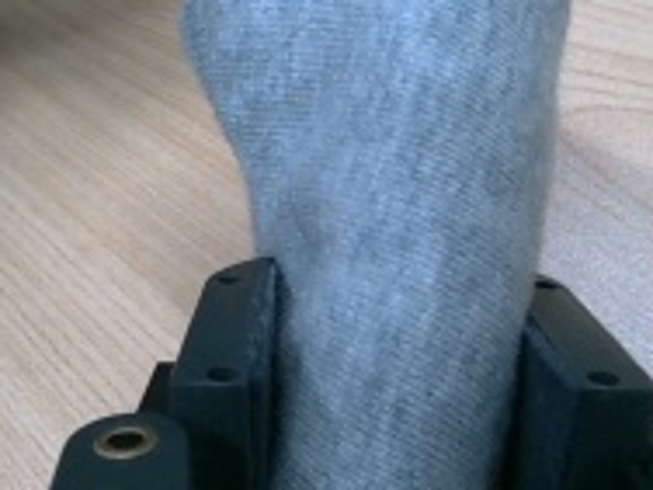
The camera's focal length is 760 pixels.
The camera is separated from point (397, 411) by 77 millimeters.
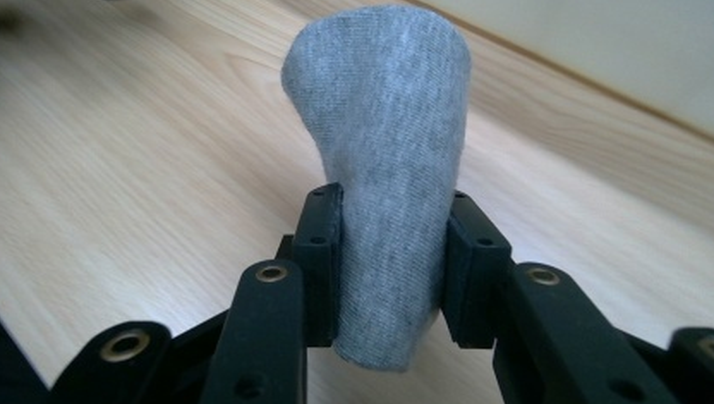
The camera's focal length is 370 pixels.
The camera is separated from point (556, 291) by 65 millimeters.
